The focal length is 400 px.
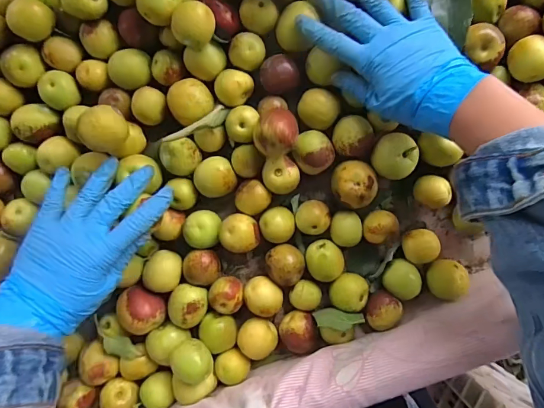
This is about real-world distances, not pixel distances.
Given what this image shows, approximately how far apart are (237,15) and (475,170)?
0.246 meters

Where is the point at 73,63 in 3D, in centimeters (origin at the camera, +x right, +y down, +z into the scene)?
(-18.3, -13.1, 37.2)

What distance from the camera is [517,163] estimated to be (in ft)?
0.772

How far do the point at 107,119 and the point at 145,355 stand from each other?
22.8 cm

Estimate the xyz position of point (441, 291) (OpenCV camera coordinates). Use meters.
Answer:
(0.162, 0.083, 0.374)

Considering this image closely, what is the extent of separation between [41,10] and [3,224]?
0.197 meters

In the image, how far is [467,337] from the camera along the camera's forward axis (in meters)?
0.322

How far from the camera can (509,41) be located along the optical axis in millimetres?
343

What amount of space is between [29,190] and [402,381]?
37.3 cm

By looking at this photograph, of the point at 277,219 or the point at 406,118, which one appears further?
the point at 277,219

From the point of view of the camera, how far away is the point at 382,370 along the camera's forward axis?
0.327 m

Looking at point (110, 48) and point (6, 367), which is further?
point (110, 48)

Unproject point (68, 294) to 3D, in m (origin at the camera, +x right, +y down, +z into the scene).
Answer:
(-0.156, 0.069, 0.319)

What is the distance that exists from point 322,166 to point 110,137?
185 mm

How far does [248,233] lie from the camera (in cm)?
36.8

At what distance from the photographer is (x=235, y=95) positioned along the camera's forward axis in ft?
1.182

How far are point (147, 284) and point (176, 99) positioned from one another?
0.175 m

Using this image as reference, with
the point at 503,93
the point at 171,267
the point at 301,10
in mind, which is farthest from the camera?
the point at 171,267

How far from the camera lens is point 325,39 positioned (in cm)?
32.7

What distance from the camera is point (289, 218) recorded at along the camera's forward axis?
382mm

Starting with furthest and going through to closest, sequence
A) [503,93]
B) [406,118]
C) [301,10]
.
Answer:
[301,10] → [406,118] → [503,93]

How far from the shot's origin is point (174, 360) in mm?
364

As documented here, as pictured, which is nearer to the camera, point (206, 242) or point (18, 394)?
point (18, 394)
